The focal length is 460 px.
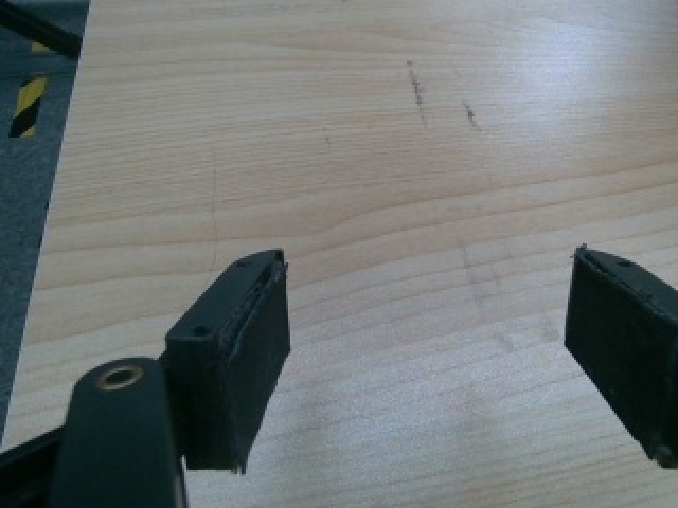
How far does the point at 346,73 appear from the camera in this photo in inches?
9.01

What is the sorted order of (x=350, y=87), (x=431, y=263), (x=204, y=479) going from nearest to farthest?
(x=204, y=479) → (x=431, y=263) → (x=350, y=87)

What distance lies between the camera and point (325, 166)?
20.0 cm

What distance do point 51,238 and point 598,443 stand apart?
206 millimetres

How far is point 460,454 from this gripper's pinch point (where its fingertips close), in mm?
65

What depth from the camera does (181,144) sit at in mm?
206

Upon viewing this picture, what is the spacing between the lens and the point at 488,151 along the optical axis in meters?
0.20

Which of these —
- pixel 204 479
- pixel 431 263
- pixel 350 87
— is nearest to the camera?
pixel 204 479

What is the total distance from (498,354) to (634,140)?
0.433 ft

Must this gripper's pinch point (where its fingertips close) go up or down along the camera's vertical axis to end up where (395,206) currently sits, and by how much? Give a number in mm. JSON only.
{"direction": "up", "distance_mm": 27}

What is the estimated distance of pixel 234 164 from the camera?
0.20 meters

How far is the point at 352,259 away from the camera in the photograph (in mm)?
177

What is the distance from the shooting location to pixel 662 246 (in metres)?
0.18

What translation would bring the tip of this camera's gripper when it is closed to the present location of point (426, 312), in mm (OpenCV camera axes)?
(12, 14, 53)

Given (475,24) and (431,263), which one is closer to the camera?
(431,263)

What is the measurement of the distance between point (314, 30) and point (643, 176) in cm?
17.9

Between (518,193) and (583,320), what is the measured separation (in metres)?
0.11

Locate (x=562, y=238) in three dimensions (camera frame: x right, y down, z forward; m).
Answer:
(0.091, -0.006, 0.180)

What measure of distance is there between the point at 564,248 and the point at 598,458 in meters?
0.08

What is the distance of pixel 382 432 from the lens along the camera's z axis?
0.15 metres

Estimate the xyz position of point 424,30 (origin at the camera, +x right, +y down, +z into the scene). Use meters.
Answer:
(0.047, -0.121, 0.246)

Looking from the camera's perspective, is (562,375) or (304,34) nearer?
(562,375)

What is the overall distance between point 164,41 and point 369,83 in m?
0.11

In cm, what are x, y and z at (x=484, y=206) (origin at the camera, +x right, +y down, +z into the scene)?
(6.1, -2.0, 18.8)

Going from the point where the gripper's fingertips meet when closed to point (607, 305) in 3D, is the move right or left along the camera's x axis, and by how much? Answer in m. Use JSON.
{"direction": "right", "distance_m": 0.031}

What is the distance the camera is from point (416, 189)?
19.3cm

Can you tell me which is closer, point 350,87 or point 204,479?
point 204,479
